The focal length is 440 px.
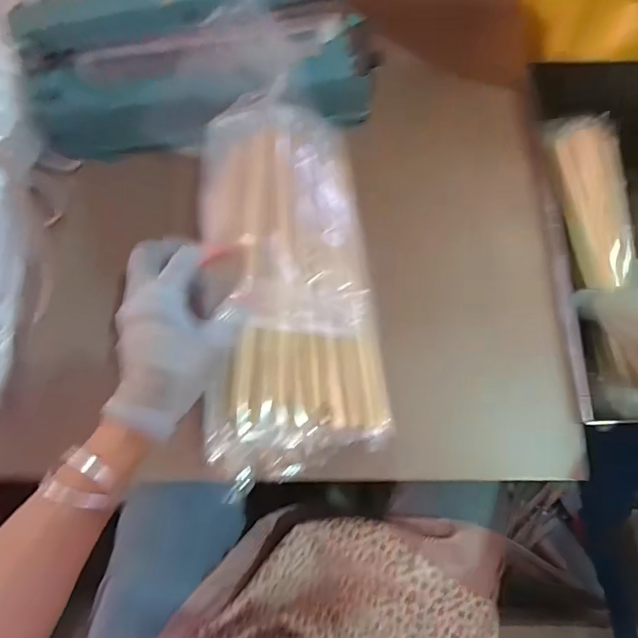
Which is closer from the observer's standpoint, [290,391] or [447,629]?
[290,391]

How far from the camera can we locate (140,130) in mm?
421

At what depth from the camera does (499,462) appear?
1.272 ft

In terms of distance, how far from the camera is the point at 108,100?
0.397 metres

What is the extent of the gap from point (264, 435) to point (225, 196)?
0.659 ft

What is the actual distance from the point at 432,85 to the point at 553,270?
211 millimetres

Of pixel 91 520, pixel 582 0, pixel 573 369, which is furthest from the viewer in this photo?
pixel 582 0

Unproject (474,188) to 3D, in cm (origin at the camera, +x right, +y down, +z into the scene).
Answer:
(14.8, -12.5, 41.1)

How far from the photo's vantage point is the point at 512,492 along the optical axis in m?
0.809

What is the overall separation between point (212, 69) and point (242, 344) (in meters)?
0.255

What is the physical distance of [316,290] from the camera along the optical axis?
1.142ft

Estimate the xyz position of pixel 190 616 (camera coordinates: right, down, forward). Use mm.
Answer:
(-117, 272, 418)

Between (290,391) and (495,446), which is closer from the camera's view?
(290,391)

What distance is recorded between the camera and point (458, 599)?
38.9 cm

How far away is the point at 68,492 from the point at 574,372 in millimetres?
393

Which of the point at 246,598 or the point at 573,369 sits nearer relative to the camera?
the point at 573,369

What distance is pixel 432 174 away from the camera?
416 millimetres

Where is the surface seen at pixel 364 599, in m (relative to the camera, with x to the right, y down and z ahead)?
(0.044, 0.266, 0.426)

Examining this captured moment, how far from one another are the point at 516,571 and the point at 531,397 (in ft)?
1.897

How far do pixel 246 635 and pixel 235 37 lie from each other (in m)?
0.527

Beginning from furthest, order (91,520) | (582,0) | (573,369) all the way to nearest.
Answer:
(582,0), (573,369), (91,520)

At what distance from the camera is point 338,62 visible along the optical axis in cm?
38.0

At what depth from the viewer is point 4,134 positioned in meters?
0.403
